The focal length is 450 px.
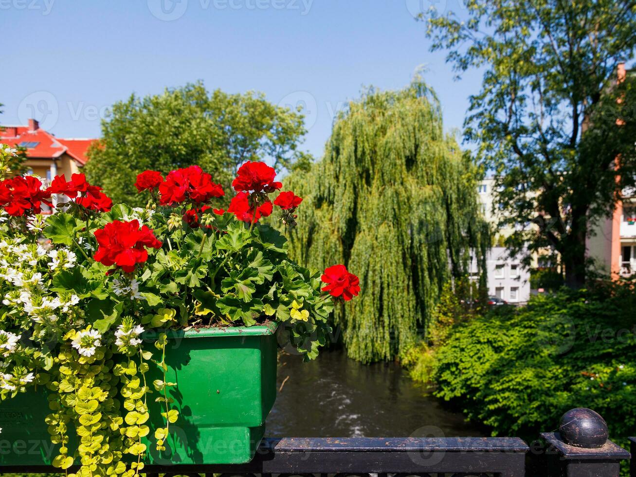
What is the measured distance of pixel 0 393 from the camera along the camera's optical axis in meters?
1.07

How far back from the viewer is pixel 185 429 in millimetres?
1111

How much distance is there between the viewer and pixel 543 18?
29.1ft

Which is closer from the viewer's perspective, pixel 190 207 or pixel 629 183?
pixel 190 207

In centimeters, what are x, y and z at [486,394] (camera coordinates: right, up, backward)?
(267, -247, -706)

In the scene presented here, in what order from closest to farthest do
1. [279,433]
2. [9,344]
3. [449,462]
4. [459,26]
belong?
[9,344] < [449,462] < [279,433] < [459,26]

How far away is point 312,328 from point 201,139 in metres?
16.4

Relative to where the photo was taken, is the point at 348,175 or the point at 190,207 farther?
the point at 348,175

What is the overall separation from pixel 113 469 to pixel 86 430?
0.38 ft

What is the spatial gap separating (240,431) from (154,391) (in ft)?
0.75

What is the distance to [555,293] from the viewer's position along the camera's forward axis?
9.13 meters

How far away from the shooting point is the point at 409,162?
10.2 metres

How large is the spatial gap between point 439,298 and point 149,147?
11.2 meters

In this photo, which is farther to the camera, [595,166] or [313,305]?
[595,166]

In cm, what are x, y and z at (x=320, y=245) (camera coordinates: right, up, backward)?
(6, -16, -1030)

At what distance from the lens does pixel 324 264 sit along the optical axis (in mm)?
10218

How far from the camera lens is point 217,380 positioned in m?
1.09

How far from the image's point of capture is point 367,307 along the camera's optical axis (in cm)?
1003

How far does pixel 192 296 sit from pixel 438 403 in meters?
8.58

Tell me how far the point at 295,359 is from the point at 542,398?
729 cm

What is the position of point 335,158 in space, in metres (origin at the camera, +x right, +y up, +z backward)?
(0.41, 1.85, -10.50)

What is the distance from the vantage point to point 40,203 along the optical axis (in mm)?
1278

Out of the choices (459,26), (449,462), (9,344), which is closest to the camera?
(9,344)
